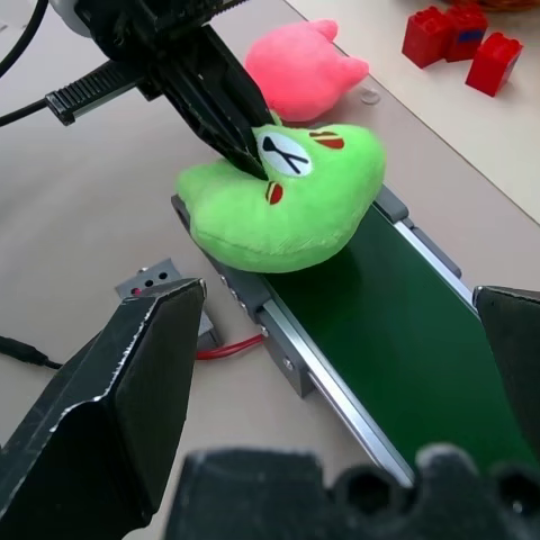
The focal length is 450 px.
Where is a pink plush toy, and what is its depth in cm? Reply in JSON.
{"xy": [300, 73], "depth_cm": 35.1}
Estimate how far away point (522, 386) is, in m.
0.085
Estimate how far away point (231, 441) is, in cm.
25.9
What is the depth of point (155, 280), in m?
0.277
